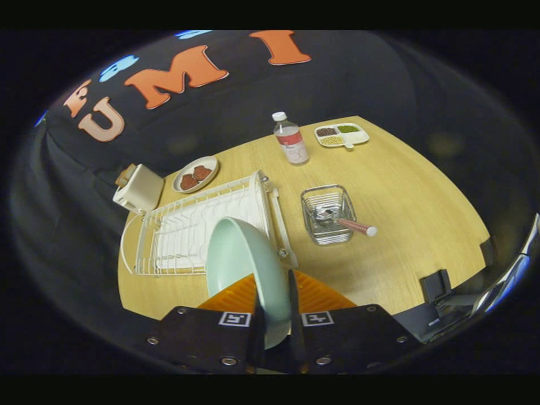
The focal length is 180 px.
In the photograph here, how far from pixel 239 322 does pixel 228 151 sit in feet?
2.247

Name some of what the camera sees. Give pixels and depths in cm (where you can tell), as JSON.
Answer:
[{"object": "pale green plate", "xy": [243, 270]}, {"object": "dish rack", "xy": [188, 225], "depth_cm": 49.8}]

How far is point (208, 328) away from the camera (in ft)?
0.198

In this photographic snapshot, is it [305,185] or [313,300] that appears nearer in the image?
[313,300]

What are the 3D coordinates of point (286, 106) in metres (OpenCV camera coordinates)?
(0.063, -0.429, 0.627)

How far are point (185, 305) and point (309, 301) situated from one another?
1.334 ft

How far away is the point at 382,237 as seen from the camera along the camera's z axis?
307 mm

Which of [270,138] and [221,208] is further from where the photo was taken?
[270,138]

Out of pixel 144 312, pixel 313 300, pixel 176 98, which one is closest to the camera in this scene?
pixel 313 300

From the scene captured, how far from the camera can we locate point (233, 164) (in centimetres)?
60.5

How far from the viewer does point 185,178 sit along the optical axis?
2.088ft

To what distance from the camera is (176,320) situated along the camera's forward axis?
2.46 inches

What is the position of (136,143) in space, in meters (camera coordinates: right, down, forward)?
(-0.645, -0.335, 0.678)

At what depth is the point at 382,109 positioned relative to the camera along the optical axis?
60.2 cm

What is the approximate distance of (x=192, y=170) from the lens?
65.9cm

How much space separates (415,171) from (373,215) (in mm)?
202

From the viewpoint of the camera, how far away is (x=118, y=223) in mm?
869

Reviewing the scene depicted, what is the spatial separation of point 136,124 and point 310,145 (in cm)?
75.5
